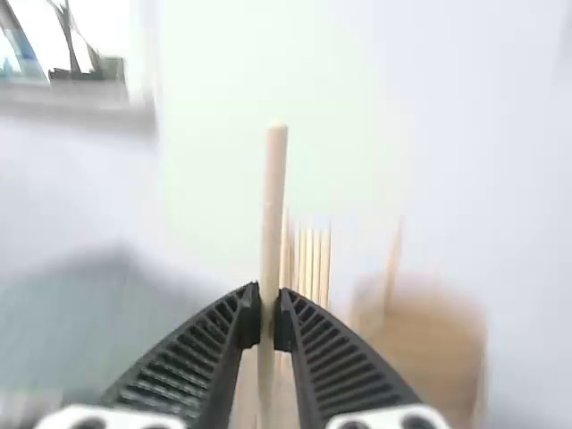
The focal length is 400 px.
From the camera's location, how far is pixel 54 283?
59.8cm

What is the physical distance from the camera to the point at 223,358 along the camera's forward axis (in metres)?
0.09

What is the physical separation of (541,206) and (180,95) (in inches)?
18.64

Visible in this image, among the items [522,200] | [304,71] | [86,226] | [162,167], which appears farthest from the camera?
[86,226]

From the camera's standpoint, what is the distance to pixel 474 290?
17.88 inches

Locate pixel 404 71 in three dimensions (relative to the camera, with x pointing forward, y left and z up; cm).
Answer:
(43.0, -11.7, 15.3)

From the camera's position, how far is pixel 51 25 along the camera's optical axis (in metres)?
0.69

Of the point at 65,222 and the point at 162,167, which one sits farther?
the point at 65,222

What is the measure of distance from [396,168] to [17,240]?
0.86 meters

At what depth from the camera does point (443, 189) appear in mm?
444

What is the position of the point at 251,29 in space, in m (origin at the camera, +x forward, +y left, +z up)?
(0.501, 0.054, 0.231)

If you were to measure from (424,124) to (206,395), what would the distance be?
0.41 meters

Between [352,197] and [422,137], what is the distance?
0.361 feet

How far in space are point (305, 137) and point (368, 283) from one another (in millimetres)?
204

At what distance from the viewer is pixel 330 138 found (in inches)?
19.41

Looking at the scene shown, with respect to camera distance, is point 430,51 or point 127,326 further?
point 127,326

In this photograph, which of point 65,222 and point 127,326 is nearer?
point 127,326

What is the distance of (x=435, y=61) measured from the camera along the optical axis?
0.41 m

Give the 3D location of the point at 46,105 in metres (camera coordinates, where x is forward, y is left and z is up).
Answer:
(0.724, 0.444, 0.198)

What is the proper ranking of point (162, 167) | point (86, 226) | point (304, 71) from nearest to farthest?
point (304, 71) → point (162, 167) → point (86, 226)

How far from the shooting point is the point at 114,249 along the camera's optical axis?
724 millimetres

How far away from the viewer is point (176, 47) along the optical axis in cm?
56.0

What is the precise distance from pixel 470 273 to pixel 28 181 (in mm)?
827
